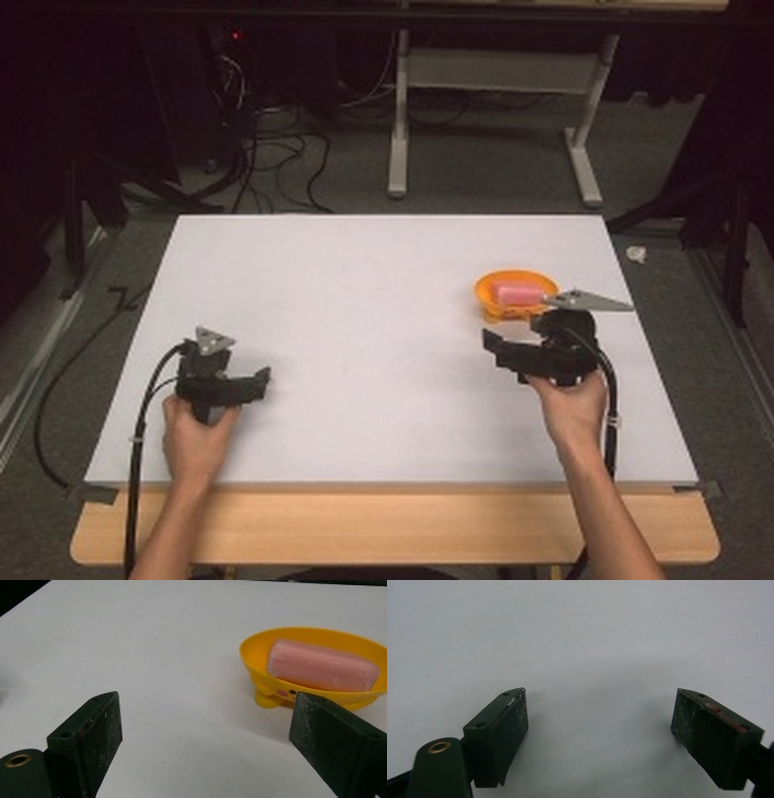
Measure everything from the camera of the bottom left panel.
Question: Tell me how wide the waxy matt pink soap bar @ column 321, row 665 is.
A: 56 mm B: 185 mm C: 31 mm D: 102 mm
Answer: C

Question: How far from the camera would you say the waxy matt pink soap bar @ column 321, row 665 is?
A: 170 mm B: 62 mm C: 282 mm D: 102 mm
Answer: A

